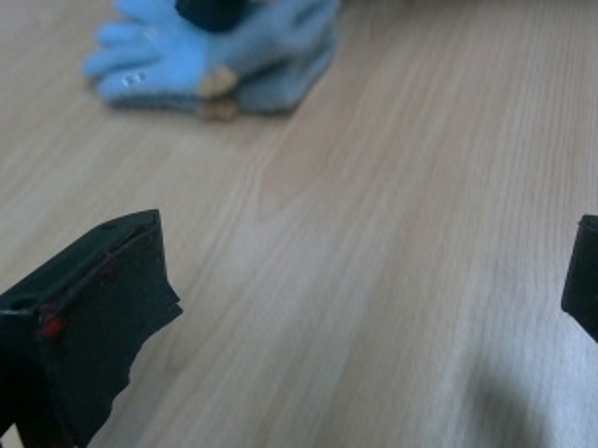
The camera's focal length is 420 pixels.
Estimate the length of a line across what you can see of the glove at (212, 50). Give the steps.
True size ≈ 12.1 cm
Edges: (99, 50), (334, 50)
Size in the image = 334 - 99 = 235 px
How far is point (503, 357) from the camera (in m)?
0.117
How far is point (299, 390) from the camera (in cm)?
11.7
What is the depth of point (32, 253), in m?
0.156
